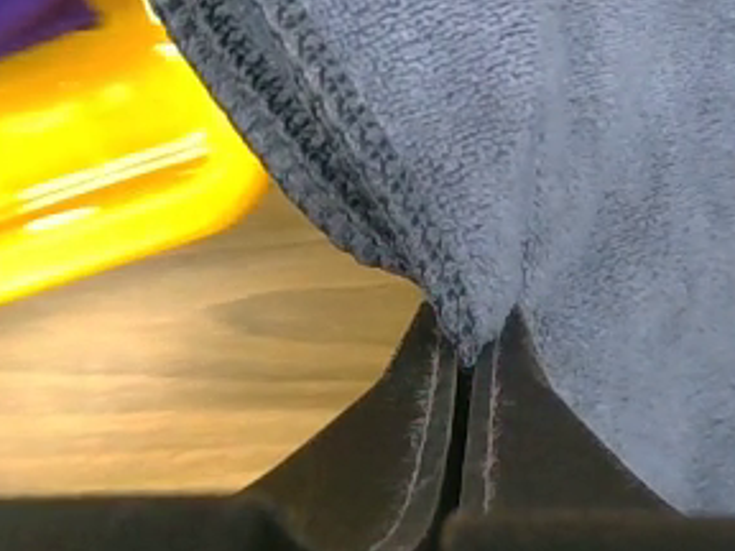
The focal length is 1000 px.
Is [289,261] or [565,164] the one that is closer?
[565,164]

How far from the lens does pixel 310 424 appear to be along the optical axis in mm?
281

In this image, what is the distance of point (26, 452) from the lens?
0.28 metres

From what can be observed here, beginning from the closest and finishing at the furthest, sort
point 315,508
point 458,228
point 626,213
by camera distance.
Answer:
point 315,508
point 458,228
point 626,213

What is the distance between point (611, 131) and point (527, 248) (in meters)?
0.02

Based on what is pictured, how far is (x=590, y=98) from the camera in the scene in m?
0.13

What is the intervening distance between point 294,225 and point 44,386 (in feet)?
0.25

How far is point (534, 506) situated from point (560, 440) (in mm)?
17

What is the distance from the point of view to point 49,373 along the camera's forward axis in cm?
27.8

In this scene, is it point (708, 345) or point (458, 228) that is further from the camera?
point (708, 345)

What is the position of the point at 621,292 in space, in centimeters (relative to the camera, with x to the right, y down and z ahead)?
(3.7, 0.2, 14.4)

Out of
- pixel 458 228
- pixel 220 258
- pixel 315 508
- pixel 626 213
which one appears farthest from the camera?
pixel 220 258

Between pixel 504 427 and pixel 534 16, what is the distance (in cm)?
5.5

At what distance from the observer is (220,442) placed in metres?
0.28

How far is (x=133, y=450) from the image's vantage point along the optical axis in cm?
28.1

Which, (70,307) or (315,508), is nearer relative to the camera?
(315,508)

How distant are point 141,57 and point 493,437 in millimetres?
188

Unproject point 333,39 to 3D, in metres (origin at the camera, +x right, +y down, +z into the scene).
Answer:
(-0.004, -0.027, 0.113)

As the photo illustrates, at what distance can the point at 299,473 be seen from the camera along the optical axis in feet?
0.29

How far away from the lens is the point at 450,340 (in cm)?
12.3

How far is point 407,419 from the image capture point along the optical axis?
0.10 meters

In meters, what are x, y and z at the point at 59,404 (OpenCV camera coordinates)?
(-0.079, 0.033, 0.279)

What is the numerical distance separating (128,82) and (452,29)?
0.515 ft
